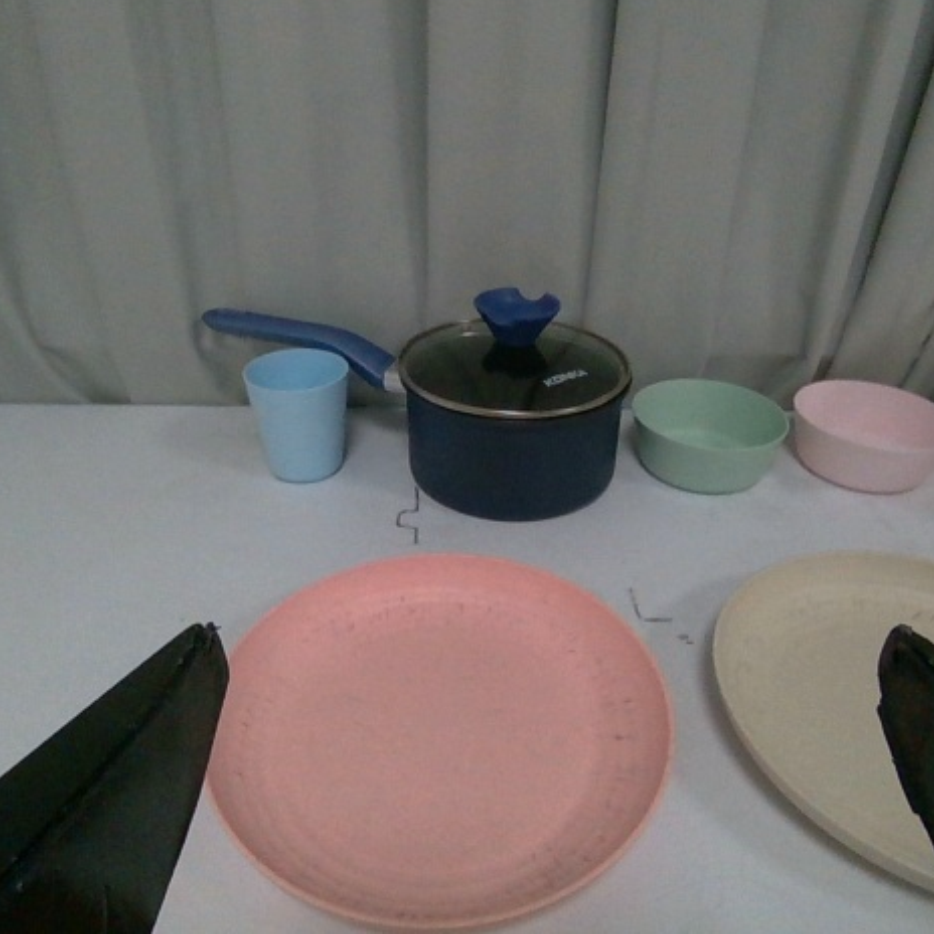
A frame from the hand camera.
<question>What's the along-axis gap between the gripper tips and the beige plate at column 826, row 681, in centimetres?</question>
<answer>Roughly 24 cm.</answer>
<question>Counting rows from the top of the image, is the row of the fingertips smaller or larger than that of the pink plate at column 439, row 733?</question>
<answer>The row number is smaller for the fingertips.</answer>
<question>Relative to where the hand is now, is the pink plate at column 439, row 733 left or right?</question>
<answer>That's left.</answer>
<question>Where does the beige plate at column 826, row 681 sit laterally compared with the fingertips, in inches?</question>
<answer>About 7 in right, I think.</answer>
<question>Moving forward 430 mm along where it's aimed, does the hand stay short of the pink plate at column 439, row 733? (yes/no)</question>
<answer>No.</answer>
